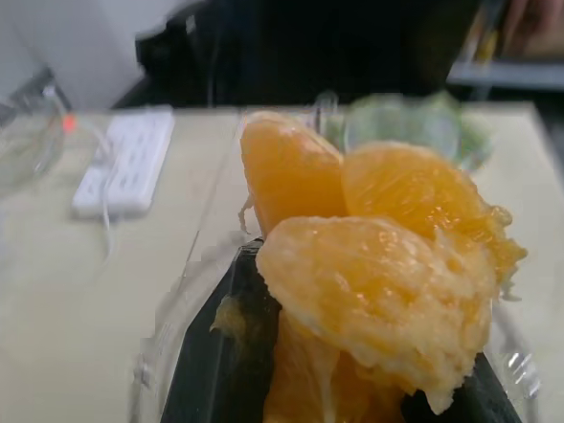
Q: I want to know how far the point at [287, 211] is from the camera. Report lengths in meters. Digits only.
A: 0.079
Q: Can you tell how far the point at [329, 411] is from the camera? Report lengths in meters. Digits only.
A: 0.061
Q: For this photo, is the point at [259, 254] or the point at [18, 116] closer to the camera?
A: point at [259, 254]
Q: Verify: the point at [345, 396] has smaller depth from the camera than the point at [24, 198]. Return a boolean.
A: True
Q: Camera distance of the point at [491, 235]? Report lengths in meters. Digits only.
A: 0.064
